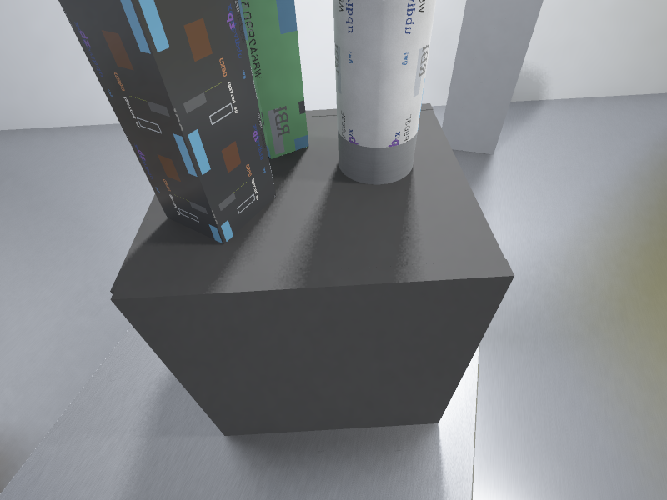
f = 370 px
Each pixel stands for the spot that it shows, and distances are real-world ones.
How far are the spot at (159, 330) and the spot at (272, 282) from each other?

~11.1 cm

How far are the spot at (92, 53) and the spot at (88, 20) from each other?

~2.4 cm

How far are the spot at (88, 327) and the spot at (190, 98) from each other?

~181.5 cm

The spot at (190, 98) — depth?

~22.5 cm

